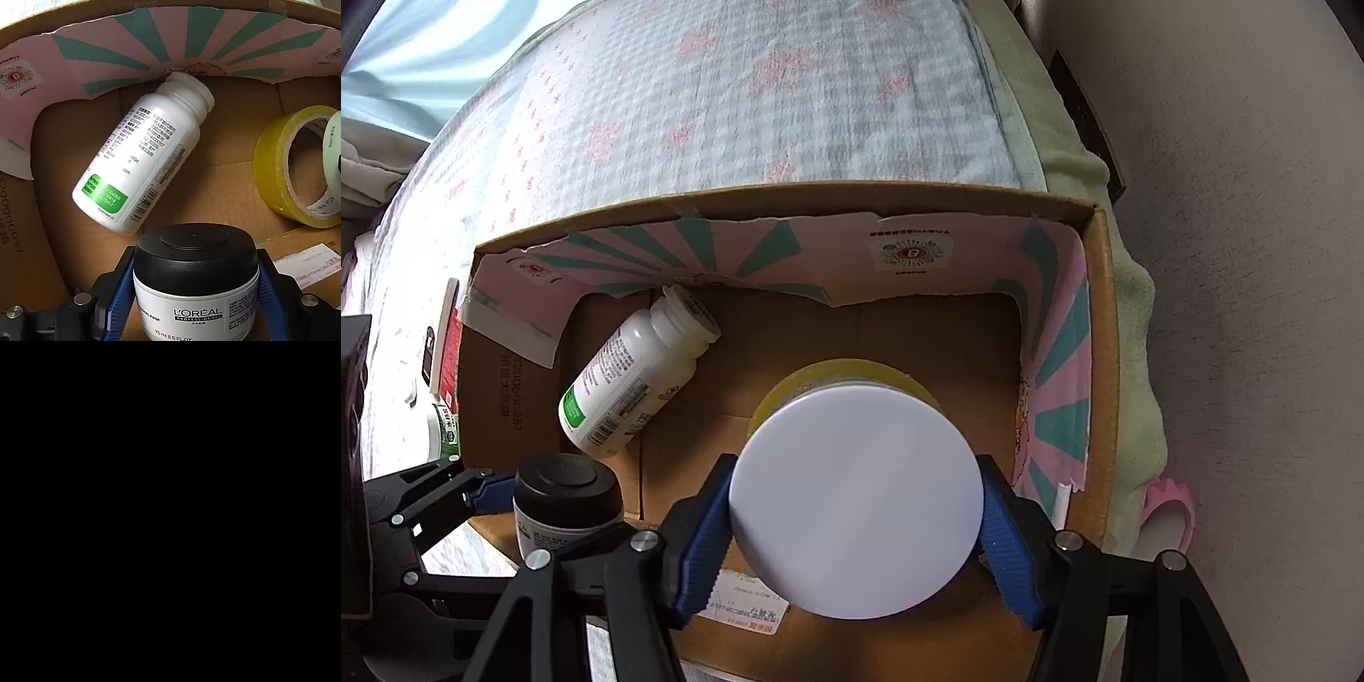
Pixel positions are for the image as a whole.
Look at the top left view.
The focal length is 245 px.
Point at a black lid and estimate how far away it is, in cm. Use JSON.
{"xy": [195, 285], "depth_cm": 7.7}
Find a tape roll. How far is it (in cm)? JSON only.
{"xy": [280, 170], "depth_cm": 15.9}
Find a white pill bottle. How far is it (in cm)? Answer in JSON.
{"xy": [142, 163], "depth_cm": 13.3}
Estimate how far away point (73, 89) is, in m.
0.141
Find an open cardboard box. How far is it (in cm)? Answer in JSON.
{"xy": [0, 235], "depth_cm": 10.3}
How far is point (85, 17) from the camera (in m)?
0.080
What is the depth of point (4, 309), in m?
0.088
